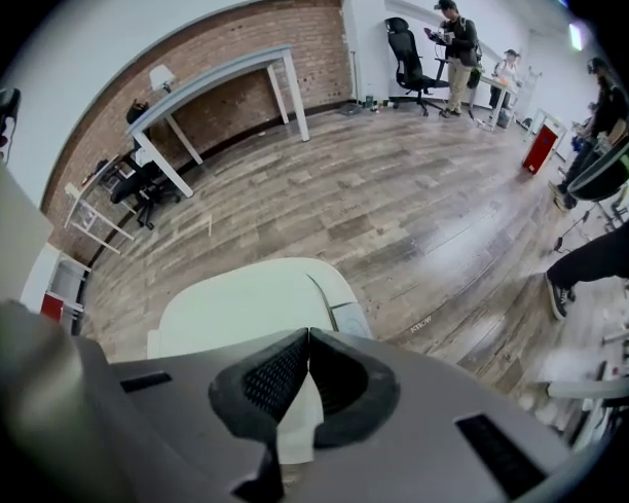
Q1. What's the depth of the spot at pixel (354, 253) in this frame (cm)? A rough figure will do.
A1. 61 cm.

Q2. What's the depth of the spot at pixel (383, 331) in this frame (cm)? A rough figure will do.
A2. 45 cm.

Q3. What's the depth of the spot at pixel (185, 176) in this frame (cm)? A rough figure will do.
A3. 138 cm.

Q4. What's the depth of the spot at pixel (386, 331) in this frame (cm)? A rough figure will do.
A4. 45 cm.

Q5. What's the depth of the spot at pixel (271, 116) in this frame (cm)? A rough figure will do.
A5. 141 cm.

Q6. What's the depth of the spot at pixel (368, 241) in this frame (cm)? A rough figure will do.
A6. 62 cm.

